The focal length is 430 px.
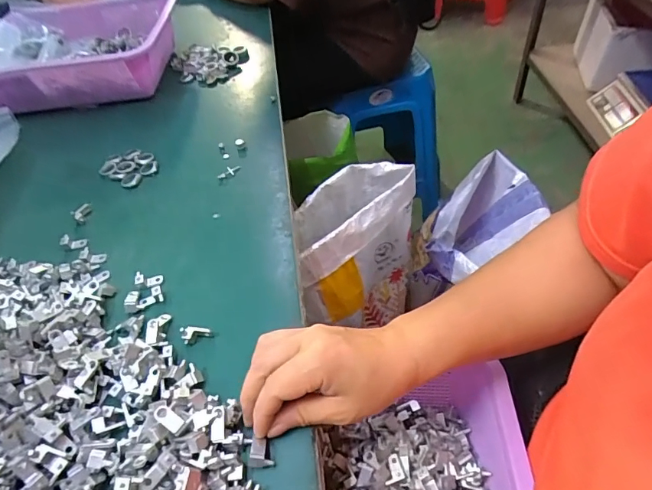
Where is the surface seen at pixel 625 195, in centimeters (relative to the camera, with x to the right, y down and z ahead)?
(17.7, -2.9, 25.3)

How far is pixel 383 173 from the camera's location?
57.8 centimetres

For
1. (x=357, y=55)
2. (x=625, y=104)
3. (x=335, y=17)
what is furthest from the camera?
(x=625, y=104)

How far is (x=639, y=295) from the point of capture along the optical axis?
0.211 m

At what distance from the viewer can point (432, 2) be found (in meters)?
0.906

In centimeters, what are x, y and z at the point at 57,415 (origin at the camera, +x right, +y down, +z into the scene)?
(-19.8, 12.5, 31.5)

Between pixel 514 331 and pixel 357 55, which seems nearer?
pixel 514 331

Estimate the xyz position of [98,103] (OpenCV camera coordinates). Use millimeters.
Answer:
(-341, -212, 643)

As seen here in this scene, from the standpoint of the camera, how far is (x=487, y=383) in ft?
1.255

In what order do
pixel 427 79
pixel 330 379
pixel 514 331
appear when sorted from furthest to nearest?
1. pixel 427 79
2. pixel 514 331
3. pixel 330 379

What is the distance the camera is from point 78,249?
457mm

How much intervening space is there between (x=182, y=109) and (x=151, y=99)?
0.232ft

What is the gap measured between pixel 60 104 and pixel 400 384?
65.2 cm

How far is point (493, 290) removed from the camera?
0.320 m

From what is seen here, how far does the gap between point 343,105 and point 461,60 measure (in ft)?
2.143

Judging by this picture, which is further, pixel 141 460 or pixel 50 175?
pixel 50 175

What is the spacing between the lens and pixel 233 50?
68.1 cm

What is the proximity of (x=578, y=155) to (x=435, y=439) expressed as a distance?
136.4cm

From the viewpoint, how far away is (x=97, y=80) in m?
0.604

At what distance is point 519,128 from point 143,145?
4.411ft

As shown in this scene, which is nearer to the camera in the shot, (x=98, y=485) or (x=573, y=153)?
(x=98, y=485)

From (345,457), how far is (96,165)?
45.4cm

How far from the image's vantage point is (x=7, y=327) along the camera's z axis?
13.61 inches
